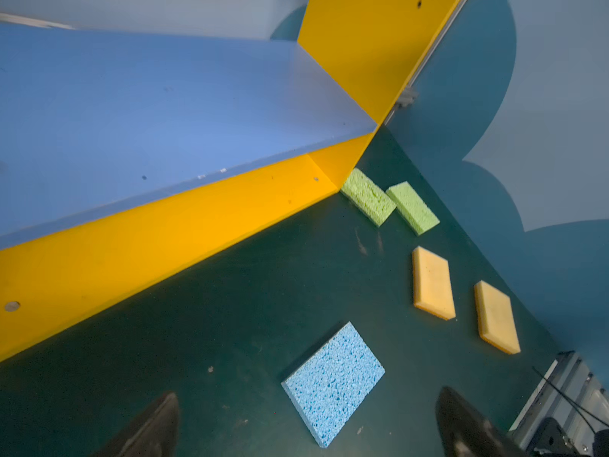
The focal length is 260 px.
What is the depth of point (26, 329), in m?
0.23
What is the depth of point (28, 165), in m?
0.17
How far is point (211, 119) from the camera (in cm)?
25.2
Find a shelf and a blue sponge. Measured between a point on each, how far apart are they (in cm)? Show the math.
Shelf: at (145, 111), depth ≈ 22.6 cm
Blue sponge: at (332, 382), depth ≈ 30.3 cm
Offset across the image ≈ 31.2 cm
Depth offset = 30.3 - 22.6 = 7.7 cm
Total distance = √(offset across the image² + depth offset²) = √(31.2² + 7.7²) = 32.1 cm
